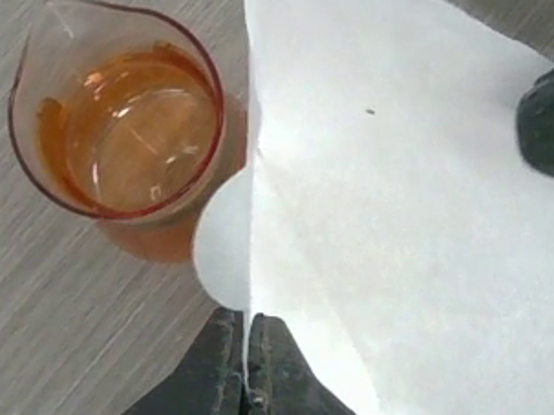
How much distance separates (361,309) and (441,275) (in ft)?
0.05

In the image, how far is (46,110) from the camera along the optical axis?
28.6cm

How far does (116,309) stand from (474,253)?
263 mm

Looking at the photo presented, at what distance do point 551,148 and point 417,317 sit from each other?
0.186 feet

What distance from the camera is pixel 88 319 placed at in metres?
0.38

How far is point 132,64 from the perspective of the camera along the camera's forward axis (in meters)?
0.32

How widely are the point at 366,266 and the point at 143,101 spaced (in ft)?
0.87

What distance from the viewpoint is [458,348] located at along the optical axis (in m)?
0.15

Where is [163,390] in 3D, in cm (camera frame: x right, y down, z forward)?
(-1.5, 2.4, 10.2)

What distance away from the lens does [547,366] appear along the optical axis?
155 mm

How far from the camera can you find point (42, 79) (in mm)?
278

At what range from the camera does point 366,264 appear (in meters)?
0.14

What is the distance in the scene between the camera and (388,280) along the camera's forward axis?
14.7 centimetres

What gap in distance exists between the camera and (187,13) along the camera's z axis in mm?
396

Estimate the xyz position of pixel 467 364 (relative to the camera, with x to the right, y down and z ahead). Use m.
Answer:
(0.037, 0.031, 0.155)

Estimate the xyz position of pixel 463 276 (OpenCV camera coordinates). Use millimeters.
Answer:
(35, 13, 150)
